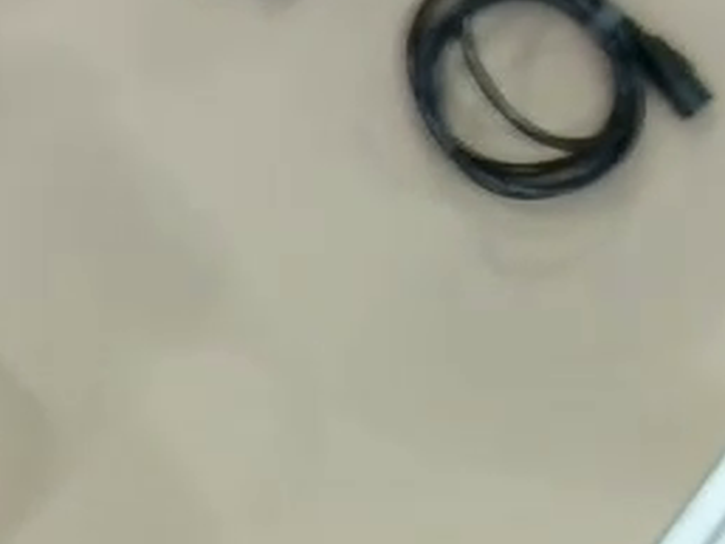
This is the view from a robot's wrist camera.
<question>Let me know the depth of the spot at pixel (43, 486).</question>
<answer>18.6 inches</answer>
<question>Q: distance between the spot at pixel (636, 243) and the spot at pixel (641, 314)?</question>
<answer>1.4 inches</answer>
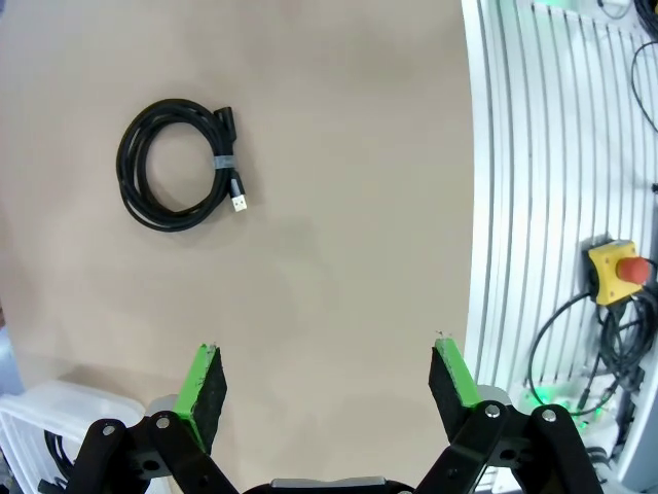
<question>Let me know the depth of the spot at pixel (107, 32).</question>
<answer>12.0 inches</answer>
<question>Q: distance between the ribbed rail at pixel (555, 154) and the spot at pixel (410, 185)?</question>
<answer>11.4 inches</answer>
